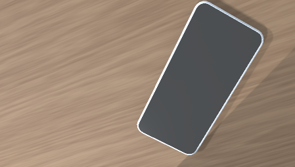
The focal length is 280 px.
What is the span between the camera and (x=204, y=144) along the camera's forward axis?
313 mm

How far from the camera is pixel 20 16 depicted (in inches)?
12.49

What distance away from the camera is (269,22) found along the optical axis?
0.266m

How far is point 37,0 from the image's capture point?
30.9 cm

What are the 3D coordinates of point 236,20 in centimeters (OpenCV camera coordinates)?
(8.7, -6.1, 26.4)

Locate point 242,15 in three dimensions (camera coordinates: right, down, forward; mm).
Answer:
(94, -67, 270)

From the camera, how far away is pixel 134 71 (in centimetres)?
30.7

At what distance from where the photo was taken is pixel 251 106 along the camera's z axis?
0.953 feet

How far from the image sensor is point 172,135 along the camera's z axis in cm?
30.9

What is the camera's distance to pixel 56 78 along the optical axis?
0.328 meters

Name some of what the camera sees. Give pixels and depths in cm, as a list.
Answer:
- phone (199,77): 28.6 cm
